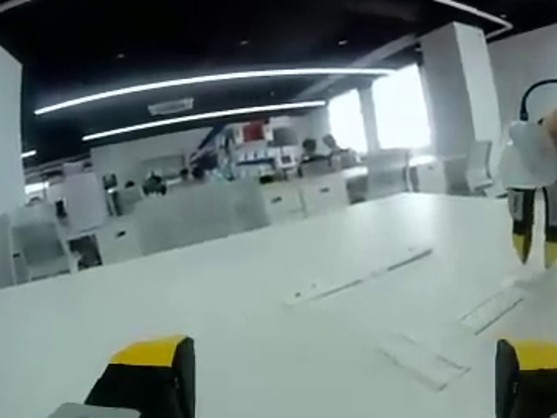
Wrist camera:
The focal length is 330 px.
Pick the nearer of the surface at column 225, row 127 and the surface at column 206, row 339. Answer in JSON.

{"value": "surface at column 206, row 339"}

Depth to the surface at column 217, row 132, please. Give it in feet. Answer in JSON.

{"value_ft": 17.5}

distance the surface at column 410, row 75 and the surface at column 477, row 245
Give it in feet. Answer in JSON.

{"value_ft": 16.4}

How far away from the viewer does the surface at column 243, row 279 sit? Give it in feet. Answer in JSON.

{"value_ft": 2.0}

So which is further, the surface at column 477, row 245 or the surface at column 410, row 75? Answer in JSON.

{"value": "surface at column 410, row 75"}

Give me the depth of the surface at column 251, row 160. Give it in feet. Answer in JSON.

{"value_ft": 17.1}

